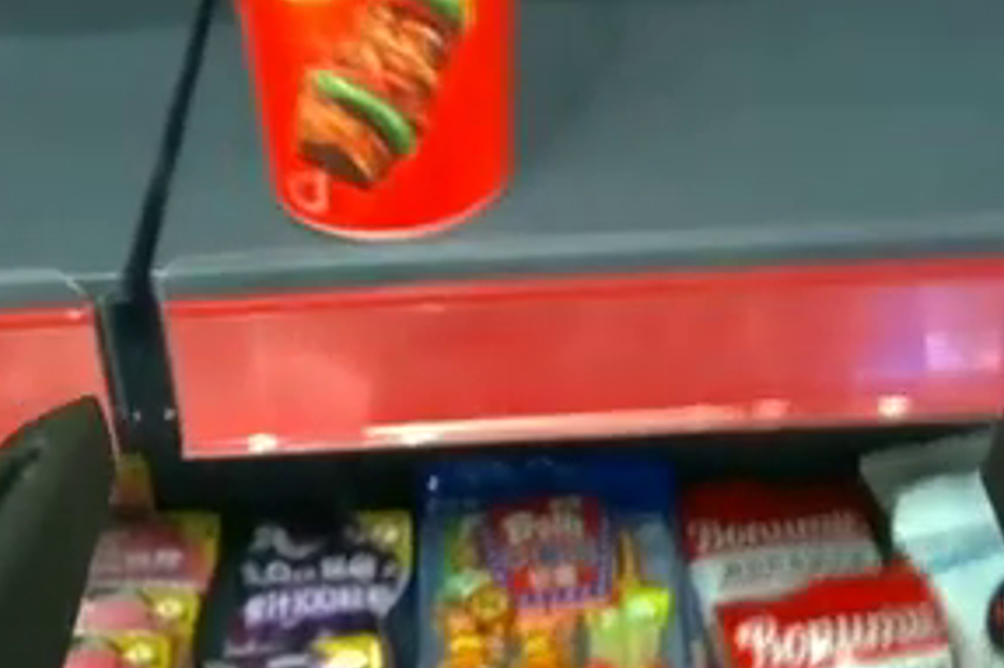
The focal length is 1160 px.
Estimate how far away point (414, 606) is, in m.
0.69
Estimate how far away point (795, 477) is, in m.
0.76
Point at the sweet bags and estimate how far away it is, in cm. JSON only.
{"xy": [543, 634], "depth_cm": 64.8}
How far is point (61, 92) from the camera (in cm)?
34.9
